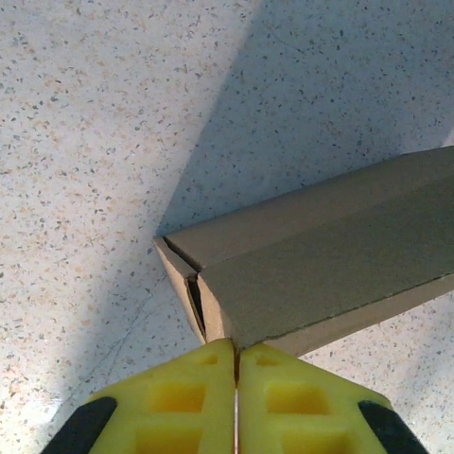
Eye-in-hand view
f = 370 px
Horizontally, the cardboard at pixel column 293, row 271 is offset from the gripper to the right.
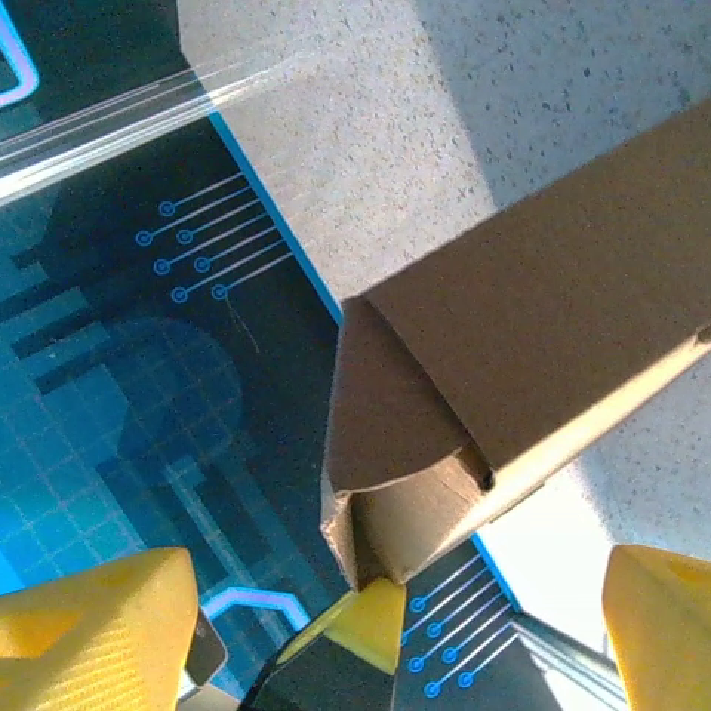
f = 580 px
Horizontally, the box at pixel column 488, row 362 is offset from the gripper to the right.
